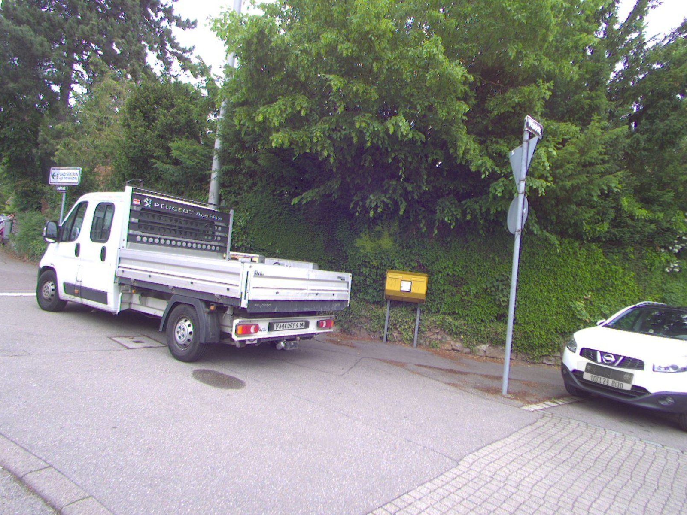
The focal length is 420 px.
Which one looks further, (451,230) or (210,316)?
(451,230)

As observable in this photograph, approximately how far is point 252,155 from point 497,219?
6.08 metres

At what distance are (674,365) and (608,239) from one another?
4420 mm

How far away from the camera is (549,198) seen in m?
7.62

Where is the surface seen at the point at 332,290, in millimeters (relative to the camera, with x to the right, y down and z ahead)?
(-156, 462, 6101)

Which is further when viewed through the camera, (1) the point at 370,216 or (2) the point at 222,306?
(1) the point at 370,216

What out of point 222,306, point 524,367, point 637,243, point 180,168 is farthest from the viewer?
point 180,168

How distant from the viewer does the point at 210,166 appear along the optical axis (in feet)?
33.8

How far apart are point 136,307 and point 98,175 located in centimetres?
851

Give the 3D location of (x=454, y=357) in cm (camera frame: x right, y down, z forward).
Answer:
(224, 194, 837)

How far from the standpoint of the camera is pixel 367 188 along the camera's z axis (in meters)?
8.23

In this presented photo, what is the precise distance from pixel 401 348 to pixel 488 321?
192cm

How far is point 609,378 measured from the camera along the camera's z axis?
5431 millimetres

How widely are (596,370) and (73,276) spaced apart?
8220 mm

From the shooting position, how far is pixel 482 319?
875cm

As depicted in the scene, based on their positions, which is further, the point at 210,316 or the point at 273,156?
the point at 273,156

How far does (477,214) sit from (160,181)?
8.06 meters

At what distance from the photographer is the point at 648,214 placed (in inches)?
341

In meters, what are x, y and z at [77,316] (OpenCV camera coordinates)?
(-4.75, 1.02, 7.81)

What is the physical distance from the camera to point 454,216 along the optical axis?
25.8 feet

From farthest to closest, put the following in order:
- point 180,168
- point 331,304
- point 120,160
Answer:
point 120,160 → point 180,168 → point 331,304

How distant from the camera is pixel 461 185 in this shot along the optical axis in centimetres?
811

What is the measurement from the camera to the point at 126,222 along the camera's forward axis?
6549mm
